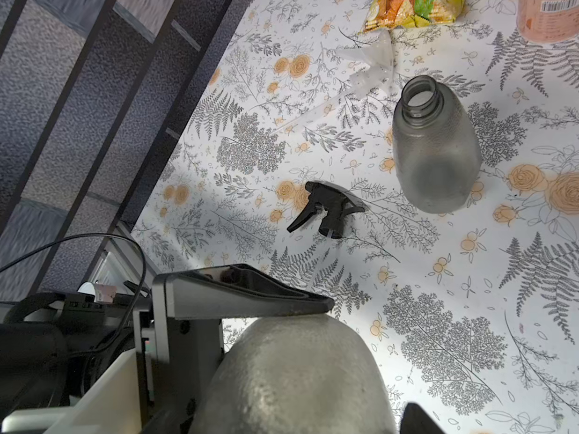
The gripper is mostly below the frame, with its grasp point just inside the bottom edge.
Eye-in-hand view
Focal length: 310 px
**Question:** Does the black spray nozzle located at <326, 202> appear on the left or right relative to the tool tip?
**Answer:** Right!

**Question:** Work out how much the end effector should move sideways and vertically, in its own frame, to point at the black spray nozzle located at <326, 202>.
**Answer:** Move 0.050m to the right and 0.053m down.

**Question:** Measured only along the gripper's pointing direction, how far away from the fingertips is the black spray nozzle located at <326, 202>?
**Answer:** 0.334m ahead.

